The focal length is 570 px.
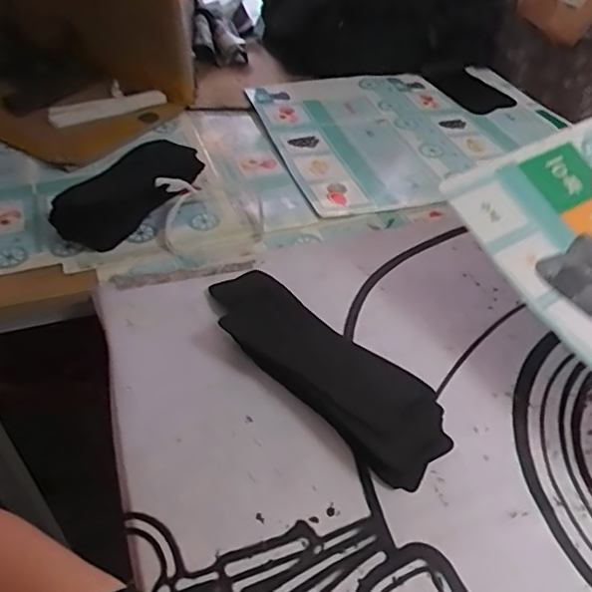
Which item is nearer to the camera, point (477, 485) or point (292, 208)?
point (477, 485)

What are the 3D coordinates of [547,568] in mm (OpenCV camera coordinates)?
(191, 207, 430)

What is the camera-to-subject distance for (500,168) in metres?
0.606

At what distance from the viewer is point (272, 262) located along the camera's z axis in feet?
2.248

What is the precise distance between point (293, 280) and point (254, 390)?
0.564 ft

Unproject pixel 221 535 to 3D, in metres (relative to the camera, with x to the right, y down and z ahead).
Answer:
(-0.058, 0.187, 0.443)

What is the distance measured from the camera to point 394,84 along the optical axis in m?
1.039

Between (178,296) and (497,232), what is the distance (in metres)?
0.345

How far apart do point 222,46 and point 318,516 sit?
969 mm

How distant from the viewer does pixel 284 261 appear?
0.685 meters

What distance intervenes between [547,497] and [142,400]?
36.4 centimetres

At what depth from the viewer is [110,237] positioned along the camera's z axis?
27.60 inches

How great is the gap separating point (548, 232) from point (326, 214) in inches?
11.06

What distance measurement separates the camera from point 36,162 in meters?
0.847

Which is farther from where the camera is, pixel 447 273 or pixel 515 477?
pixel 447 273

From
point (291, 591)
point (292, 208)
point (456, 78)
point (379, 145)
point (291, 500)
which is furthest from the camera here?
point (456, 78)

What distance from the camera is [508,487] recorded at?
476mm

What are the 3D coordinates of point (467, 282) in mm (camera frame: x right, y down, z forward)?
(200, -16, 659)

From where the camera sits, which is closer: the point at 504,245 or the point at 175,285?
the point at 504,245

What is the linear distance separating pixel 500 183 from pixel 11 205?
2.005ft

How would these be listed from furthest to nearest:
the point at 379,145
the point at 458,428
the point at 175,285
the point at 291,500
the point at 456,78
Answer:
the point at 456,78 → the point at 379,145 → the point at 175,285 → the point at 458,428 → the point at 291,500

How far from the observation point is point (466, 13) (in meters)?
1.029

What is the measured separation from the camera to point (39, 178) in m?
0.833
